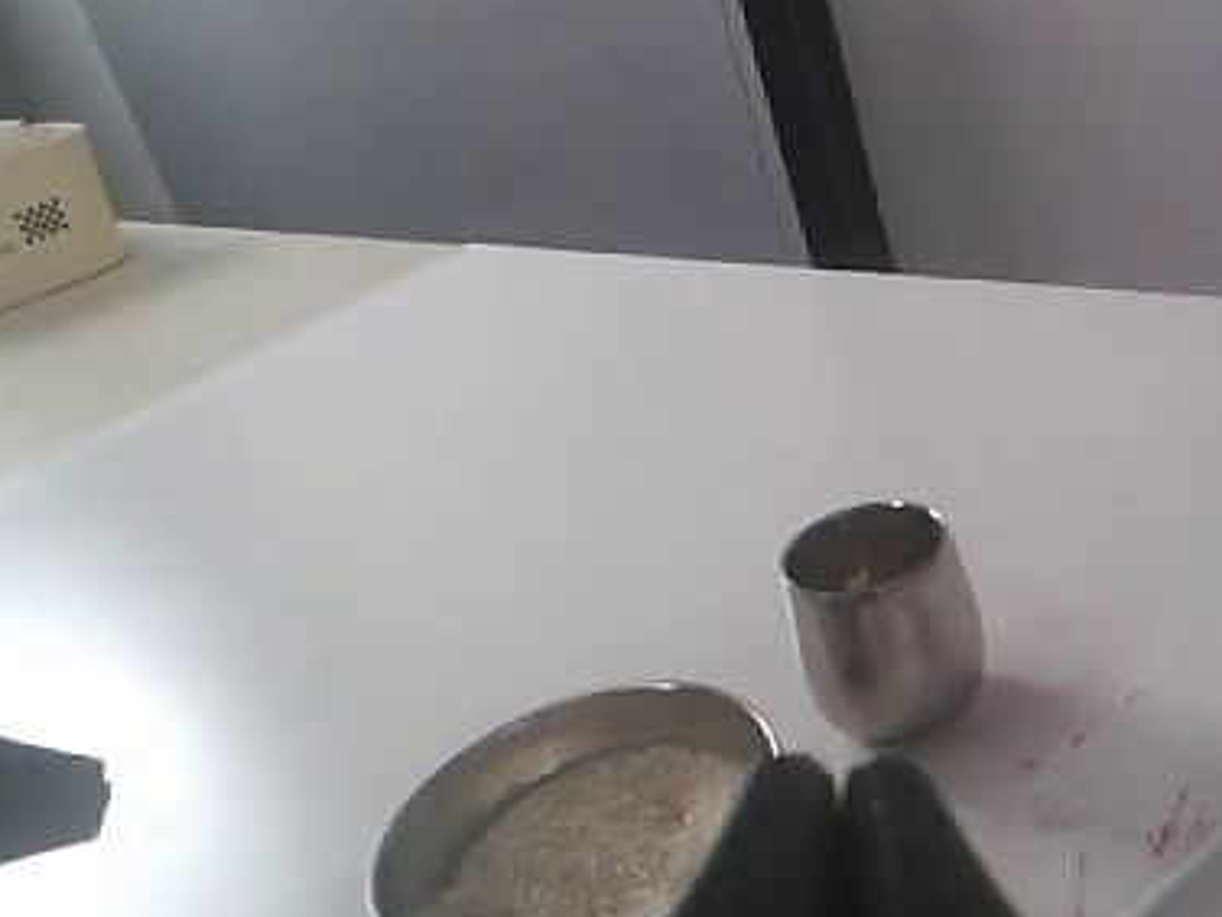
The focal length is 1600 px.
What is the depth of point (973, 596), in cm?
71.6
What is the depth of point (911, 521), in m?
0.65
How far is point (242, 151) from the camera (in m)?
2.34
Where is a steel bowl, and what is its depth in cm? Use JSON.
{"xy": [589, 726], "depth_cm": 59.0}
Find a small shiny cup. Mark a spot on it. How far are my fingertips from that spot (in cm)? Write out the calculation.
Where the fingertips would meet: pixel (814, 865), depth ≈ 12.0 cm
Small shiny cup: pixel (885, 619), depth ≈ 61.2 cm
Ahead = object depth − fingertip depth = 61.2 − 12.0 = 49.2 cm
Right of the fingertips ≈ 2.5 cm
Down from the fingertips ≈ 3.7 cm
Distance = √(ahead² + right² + down²) = √(49.2² + 2.5² + 3.7²) = 49.4 cm
